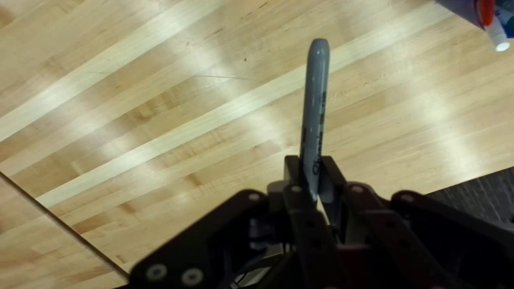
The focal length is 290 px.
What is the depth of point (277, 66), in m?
0.354
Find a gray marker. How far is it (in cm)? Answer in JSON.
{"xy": [318, 59], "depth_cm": 14.5}
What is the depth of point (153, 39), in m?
0.341
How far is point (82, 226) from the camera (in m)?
0.519
